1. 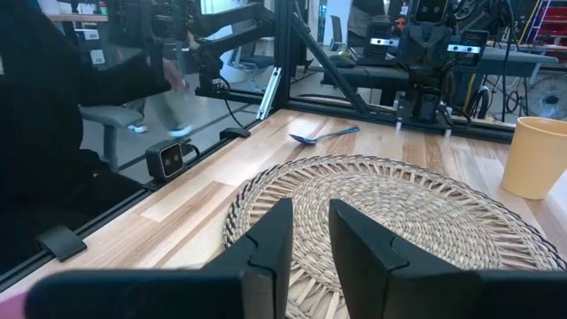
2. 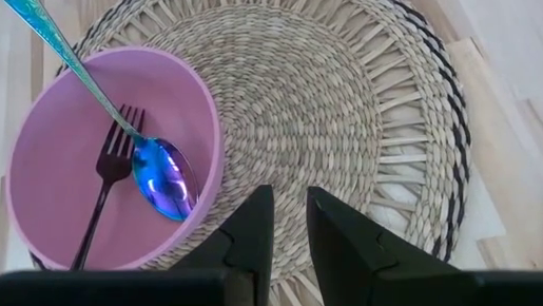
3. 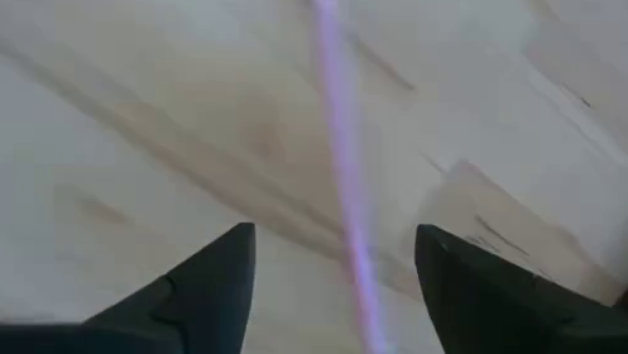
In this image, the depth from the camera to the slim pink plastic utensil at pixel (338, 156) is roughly 0.148 m.
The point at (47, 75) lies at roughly 0.125 m from the camera.
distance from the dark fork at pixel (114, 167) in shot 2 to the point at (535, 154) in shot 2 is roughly 0.303 m
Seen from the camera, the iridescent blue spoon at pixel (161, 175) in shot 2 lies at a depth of 0.245 m.
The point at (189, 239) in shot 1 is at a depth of 0.323 m.
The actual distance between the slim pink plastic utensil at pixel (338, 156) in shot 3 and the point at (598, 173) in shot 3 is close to 0.110 m.
